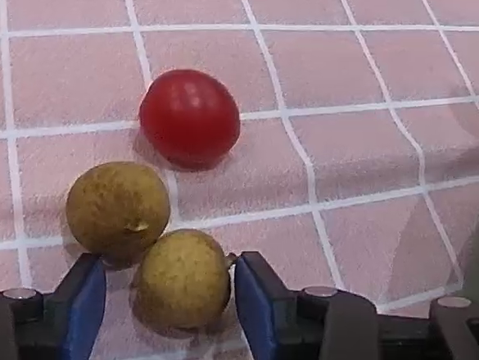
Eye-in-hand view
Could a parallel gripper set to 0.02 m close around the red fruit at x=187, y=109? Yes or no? No.
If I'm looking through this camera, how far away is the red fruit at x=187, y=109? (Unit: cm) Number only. 18.3
